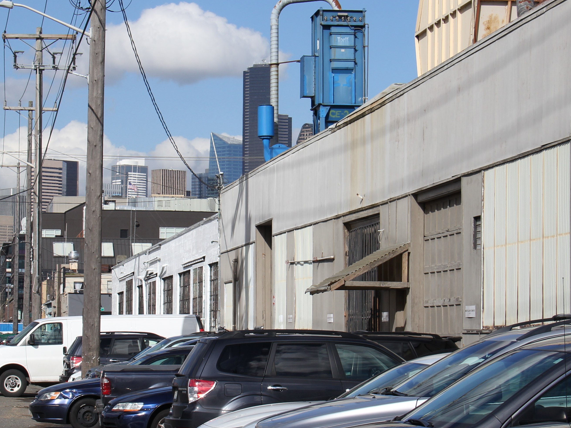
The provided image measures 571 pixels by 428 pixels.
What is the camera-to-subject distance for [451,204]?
64.8ft

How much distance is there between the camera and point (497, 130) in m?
17.5

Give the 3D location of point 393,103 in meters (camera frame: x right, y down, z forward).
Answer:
(2.26, -2.32, 22.17)

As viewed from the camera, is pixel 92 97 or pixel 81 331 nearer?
pixel 92 97

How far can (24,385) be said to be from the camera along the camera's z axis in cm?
2576

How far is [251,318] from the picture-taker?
1276 inches

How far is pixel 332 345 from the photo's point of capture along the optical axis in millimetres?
12096

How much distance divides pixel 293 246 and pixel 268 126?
25.2ft

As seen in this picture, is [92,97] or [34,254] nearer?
[92,97]

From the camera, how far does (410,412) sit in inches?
308

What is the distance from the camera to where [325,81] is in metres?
30.8

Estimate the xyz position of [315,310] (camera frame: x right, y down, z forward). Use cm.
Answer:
(75, 246, 2673)

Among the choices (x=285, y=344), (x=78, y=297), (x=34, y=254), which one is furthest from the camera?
(x=78, y=297)

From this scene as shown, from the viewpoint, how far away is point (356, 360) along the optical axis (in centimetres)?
1214

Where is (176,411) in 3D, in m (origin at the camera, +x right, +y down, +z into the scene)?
(-1.27, 2.30, 12.08)

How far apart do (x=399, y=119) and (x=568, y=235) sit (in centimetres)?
719

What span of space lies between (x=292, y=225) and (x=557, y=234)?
557 inches

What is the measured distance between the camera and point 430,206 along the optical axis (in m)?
20.8

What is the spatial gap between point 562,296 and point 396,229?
6.68 m

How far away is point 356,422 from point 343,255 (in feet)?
55.5

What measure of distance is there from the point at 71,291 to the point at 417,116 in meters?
56.2

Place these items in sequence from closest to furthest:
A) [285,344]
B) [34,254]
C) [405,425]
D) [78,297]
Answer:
[405,425] → [285,344] → [34,254] → [78,297]

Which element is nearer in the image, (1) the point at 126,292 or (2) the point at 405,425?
(2) the point at 405,425
